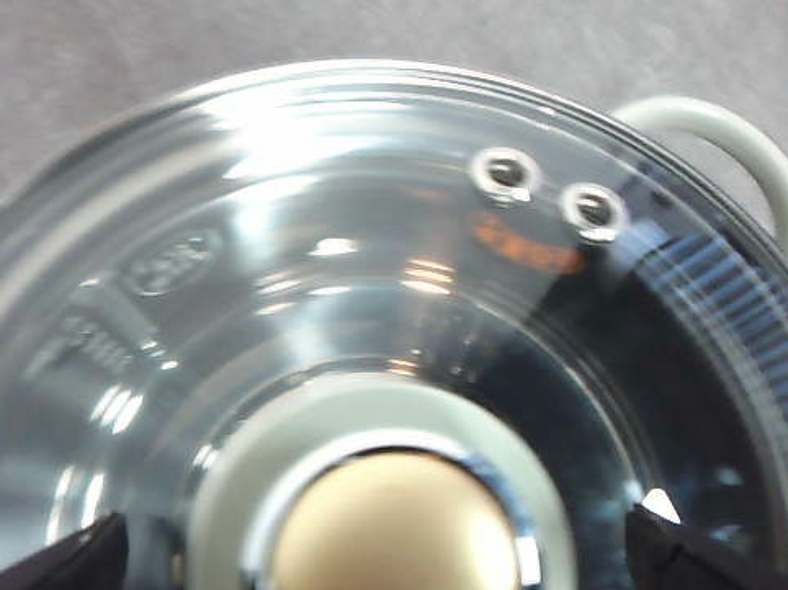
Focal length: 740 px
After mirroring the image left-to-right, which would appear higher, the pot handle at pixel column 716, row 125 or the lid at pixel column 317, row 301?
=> the pot handle
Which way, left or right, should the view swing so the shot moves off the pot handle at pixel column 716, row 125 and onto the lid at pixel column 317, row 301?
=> left
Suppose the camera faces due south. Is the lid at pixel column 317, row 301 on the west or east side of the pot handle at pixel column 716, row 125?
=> east
